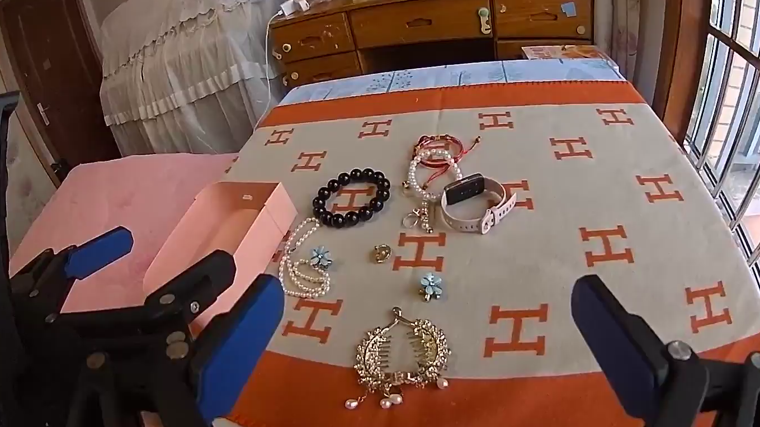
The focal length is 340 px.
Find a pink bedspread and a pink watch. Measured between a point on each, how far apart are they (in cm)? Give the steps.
Pink bedspread: at (142, 194), depth ~ 72.7 cm
Pink watch: at (475, 184), depth ~ 34.7 cm
Offset in the image plane ~ 86.7 cm
Depth offset = 72.7 - 34.7 = 38.0 cm
Total distance = sqrt(offset in the image plane**2 + depth offset**2) = sqrt(86.7**2 + 38.0**2) = 94.7 cm
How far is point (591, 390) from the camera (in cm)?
18.5
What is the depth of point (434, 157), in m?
0.420
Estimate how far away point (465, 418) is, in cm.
19.0
